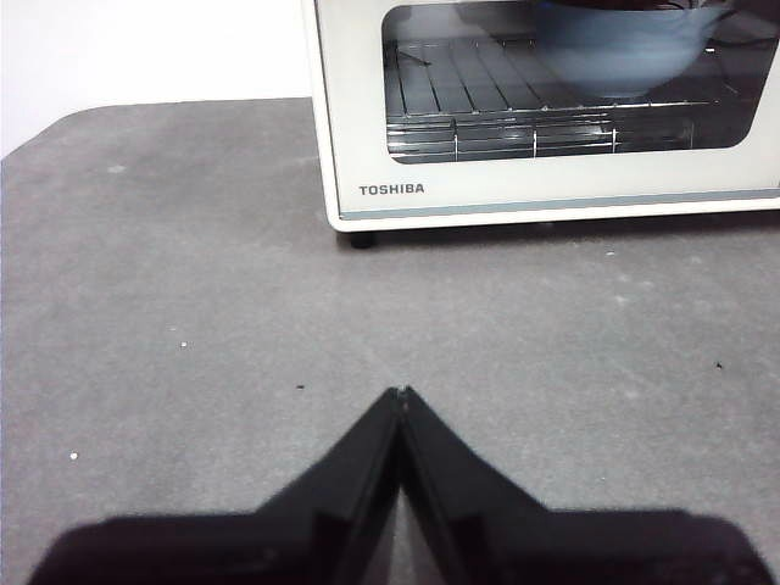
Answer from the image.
how far ahead along the gripper direction is the oven
(Unit: m)
0.241
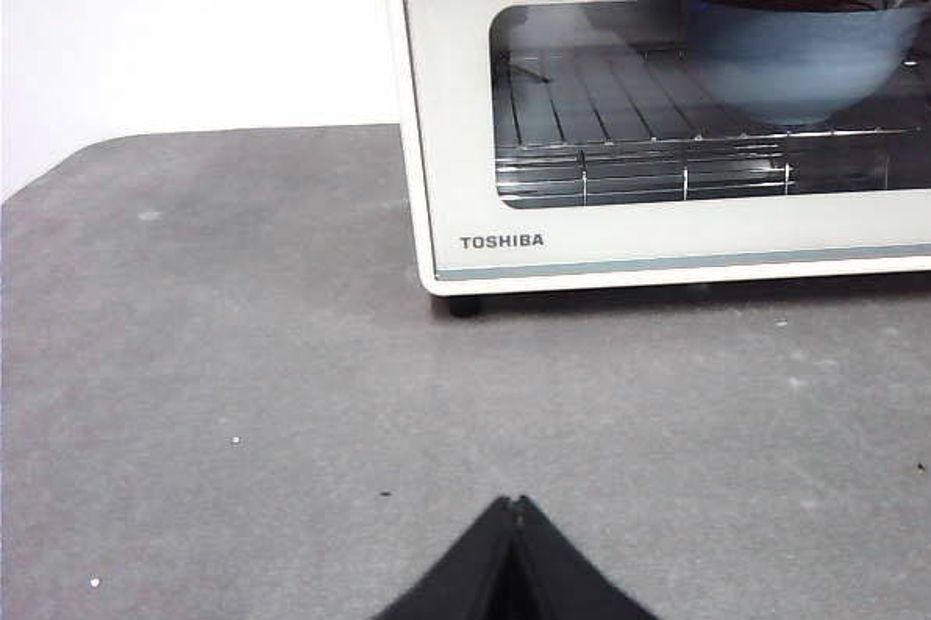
how far ahead along the gripper direction is the bowl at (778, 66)
(Unit: m)
0.236
